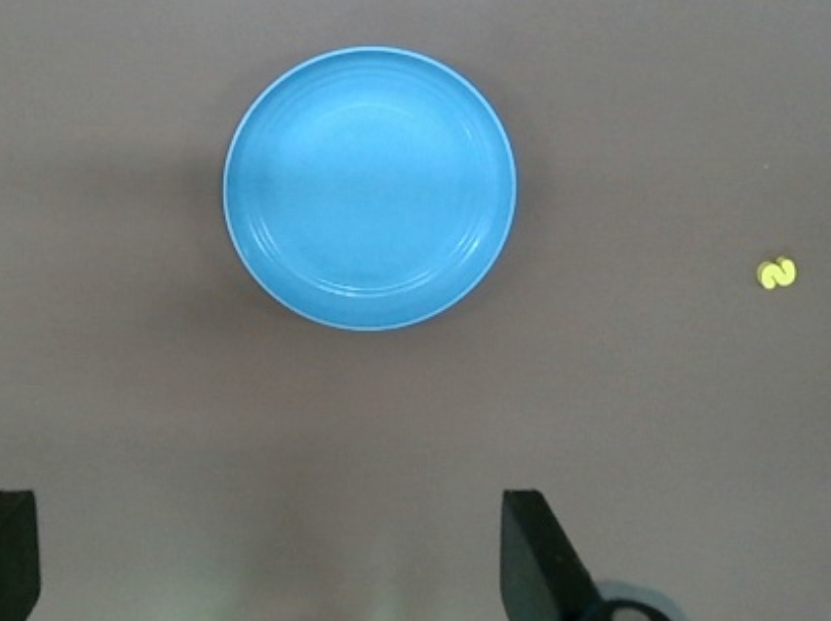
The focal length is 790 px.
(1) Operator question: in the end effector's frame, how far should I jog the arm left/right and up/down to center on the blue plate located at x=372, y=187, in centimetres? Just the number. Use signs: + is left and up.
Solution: [-4.5, 4.4]
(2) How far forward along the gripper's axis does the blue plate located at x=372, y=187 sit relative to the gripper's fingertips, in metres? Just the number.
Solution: 0.388
